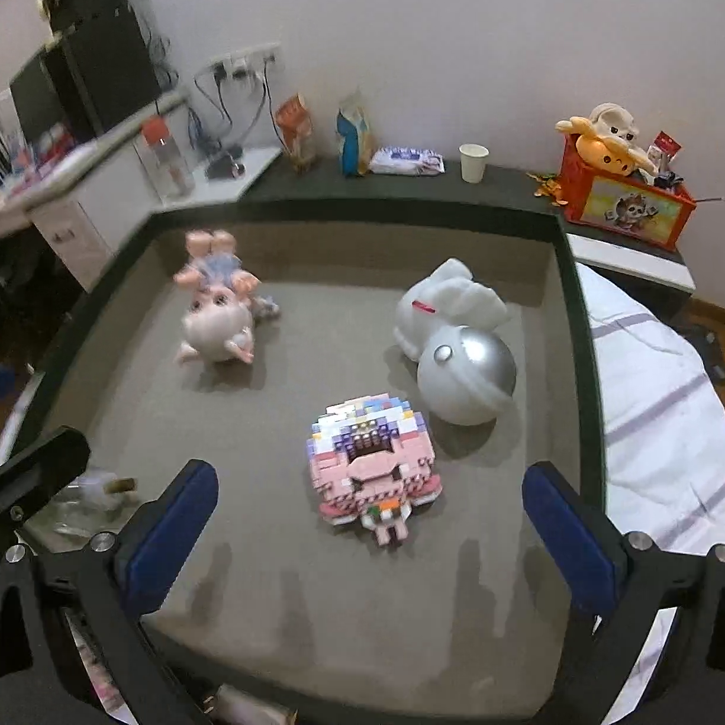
Measure the width of the pink brick model from the image. Reply in plain English.
Answer: Roughly 52 millimetres.
